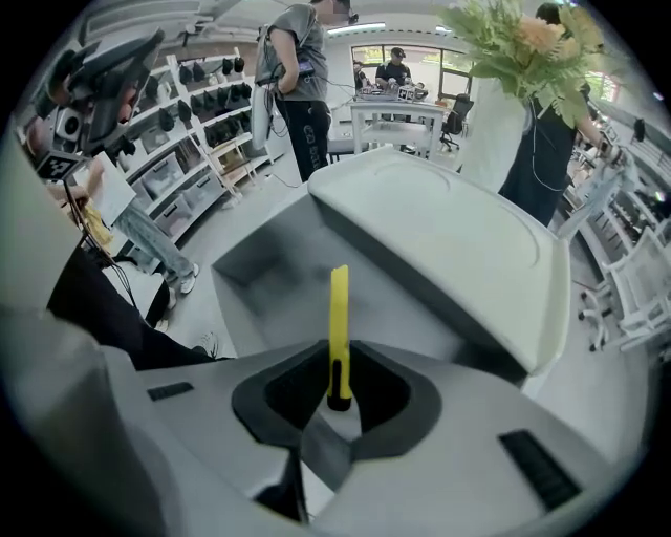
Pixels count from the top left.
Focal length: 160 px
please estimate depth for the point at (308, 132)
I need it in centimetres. about 71.5 cm
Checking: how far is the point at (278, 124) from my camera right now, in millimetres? about 2156 mm
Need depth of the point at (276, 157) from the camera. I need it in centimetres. about 242.1 cm
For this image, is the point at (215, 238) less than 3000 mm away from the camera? yes
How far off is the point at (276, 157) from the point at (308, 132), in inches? about 90.9 in
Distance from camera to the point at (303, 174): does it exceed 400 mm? yes
